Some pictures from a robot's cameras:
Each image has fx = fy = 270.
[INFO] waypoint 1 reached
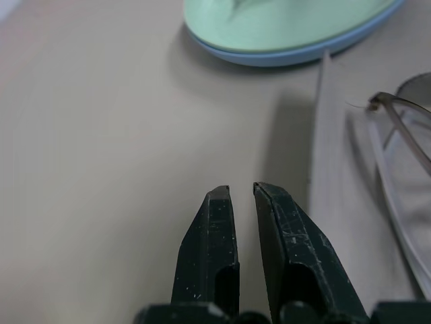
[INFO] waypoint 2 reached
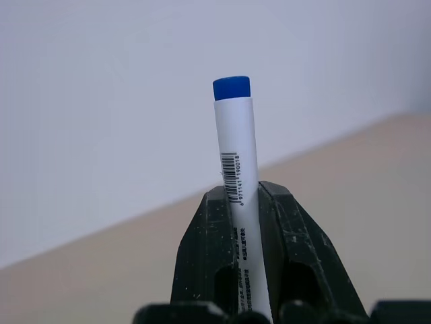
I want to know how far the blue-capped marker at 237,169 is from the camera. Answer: 90 mm.
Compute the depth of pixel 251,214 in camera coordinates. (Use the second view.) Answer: 92 mm.
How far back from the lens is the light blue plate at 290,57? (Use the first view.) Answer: 186 mm.
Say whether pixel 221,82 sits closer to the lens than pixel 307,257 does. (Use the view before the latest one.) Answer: No.
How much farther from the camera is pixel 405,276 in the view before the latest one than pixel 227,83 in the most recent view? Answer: 39 mm.
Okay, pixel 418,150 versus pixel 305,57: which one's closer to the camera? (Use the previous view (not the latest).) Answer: Pixel 418,150.
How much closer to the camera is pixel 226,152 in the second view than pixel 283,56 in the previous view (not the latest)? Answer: 96 mm.
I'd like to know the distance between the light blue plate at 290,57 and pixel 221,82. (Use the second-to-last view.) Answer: 57 mm.
